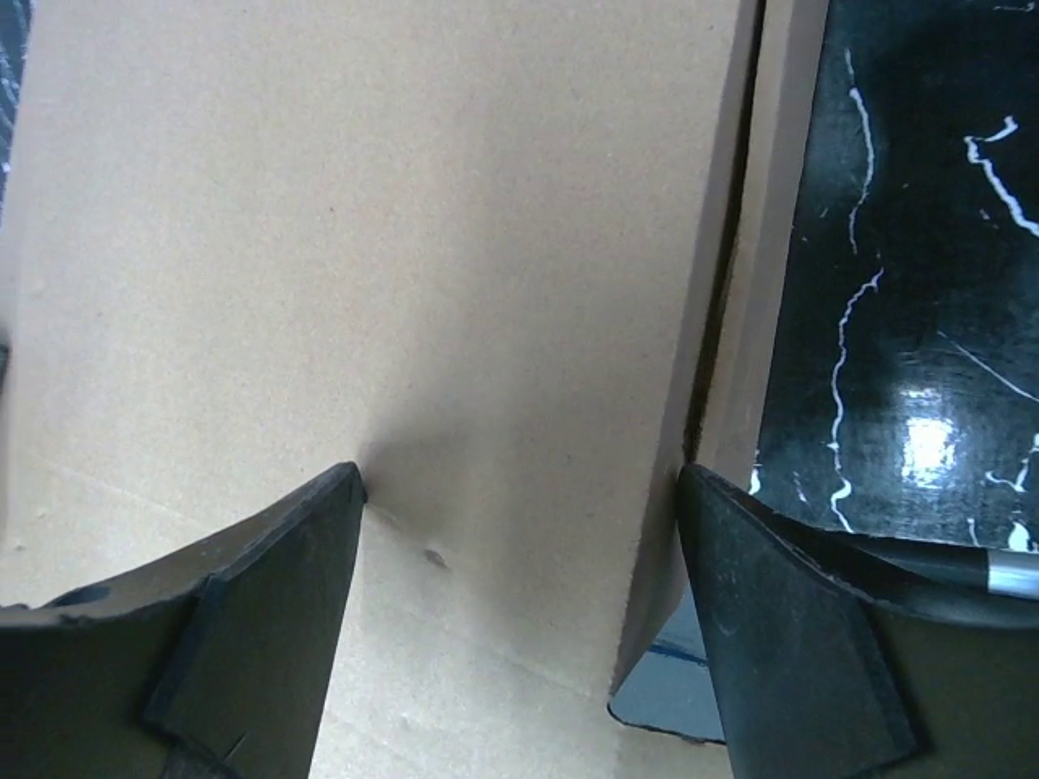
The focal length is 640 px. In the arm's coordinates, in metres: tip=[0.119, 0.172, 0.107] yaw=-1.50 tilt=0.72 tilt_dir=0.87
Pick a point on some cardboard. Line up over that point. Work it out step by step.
Cardboard: pixel (406, 239)
Spot straight below the gripper: (518, 479)
Gap right in the image ≈ -0.028 m
Gap up in the image ≈ 0.054 m
Image right, in the arm's axes = (cos(yaw), sin(yaw)) = (cos(-1.50), sin(-1.50)) = (0.071, -0.997)
Image up, in the arm's axes = (-sin(yaw), cos(yaw)) = (0.997, 0.071)
Move = gap right × image right + gap up × image up = -0.028 × (0.071, -0.997) + 0.054 × (0.997, 0.071) = (0.052, 0.032) m
Goal = tip + move = (0.119, 0.172) + (0.052, 0.032) = (0.171, 0.204) m
Distance to move = √(0.052² + 0.032²) = 0.061 m
Already lined up (within 0.02 m)? 0.061 ≥ 0.02, so no
